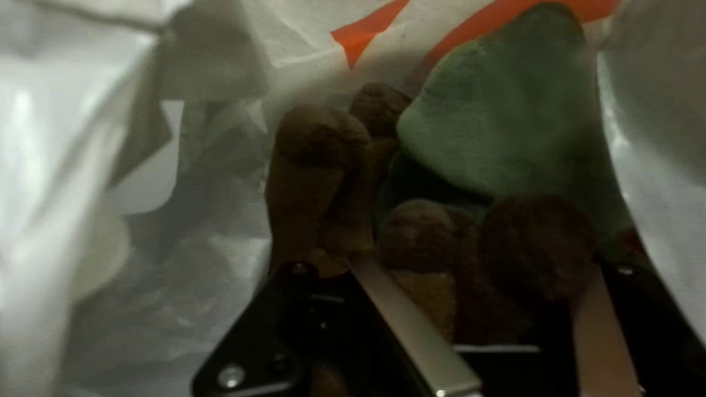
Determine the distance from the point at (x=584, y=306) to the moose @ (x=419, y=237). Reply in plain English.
The 3D distance between the point at (x=584, y=306) and the moose @ (x=419, y=237) comes to 4.5 centimeters.
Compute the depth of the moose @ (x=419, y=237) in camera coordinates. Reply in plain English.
The moose @ (x=419, y=237) appears at a camera distance of 12.0 centimeters.
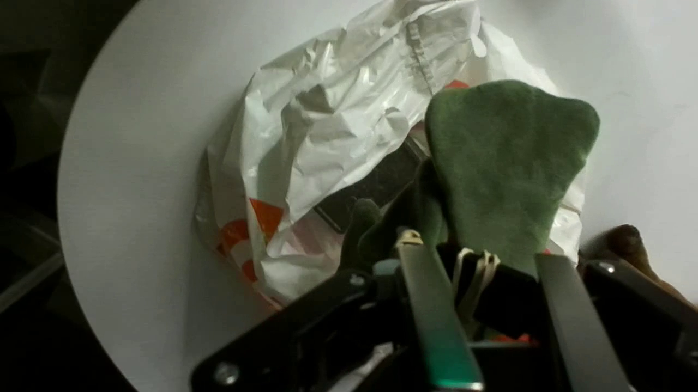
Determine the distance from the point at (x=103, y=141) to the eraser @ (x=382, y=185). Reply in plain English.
The 3D distance between the point at (x=103, y=141) and the eraser @ (x=382, y=185) comes to 32.7 centimeters.
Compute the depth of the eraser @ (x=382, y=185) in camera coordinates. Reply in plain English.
The eraser @ (x=382, y=185) appears at a camera distance of 38.7 centimeters.
